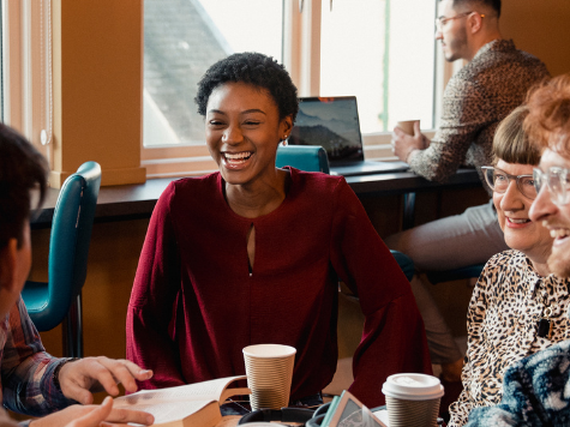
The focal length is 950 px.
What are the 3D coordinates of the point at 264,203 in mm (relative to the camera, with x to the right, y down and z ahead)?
(-48, -24, 2191)

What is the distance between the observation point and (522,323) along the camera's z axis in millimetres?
1733

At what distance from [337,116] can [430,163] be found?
1.39 ft

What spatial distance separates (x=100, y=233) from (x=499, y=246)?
4.71 feet

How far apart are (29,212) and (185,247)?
123cm

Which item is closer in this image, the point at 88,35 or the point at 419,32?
the point at 88,35

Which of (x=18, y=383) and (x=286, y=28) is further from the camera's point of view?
(x=286, y=28)

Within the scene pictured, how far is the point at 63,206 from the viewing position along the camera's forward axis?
2.46 metres

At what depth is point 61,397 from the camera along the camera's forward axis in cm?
156

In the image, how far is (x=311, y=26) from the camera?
3.98 meters

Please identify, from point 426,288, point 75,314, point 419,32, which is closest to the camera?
point 75,314

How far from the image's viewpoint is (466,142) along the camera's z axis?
3.56 metres

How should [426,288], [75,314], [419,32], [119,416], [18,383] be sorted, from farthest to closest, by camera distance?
[419,32]
[426,288]
[75,314]
[18,383]
[119,416]

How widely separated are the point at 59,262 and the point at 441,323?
5.49 feet

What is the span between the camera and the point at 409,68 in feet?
14.6

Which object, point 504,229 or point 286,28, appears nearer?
point 504,229

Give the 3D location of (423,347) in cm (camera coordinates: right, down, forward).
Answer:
(30, 29, 208)

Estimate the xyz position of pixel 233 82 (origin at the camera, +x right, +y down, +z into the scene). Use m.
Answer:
(-0.12, -0.31, 2.26)

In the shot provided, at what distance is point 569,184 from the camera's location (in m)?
1.16

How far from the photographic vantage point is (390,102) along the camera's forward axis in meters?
4.38

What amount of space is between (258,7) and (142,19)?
675mm

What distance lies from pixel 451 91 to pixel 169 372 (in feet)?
6.40

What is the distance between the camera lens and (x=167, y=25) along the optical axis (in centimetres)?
363
